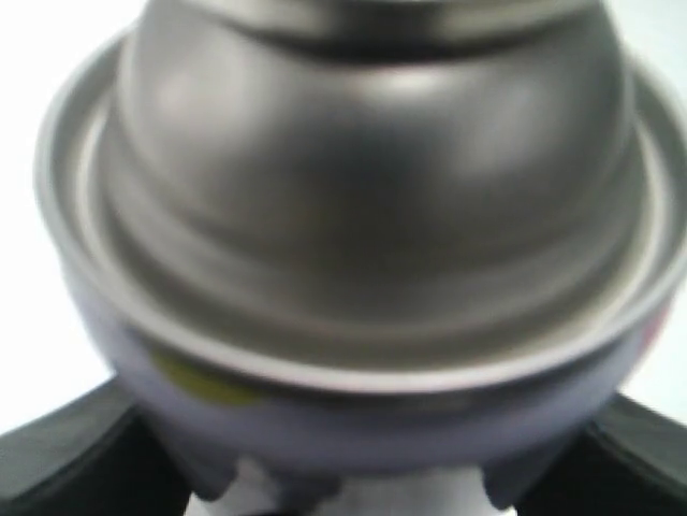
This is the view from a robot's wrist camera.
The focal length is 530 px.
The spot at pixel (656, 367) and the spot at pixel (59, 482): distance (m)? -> 0.17 meters
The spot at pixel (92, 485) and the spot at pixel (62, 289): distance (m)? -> 0.14 meters
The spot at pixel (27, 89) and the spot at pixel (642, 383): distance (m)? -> 0.29 meters
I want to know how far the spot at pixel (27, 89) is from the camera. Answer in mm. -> 263 millimeters
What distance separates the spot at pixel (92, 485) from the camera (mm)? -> 70 millimeters
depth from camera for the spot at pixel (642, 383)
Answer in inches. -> 7 inches
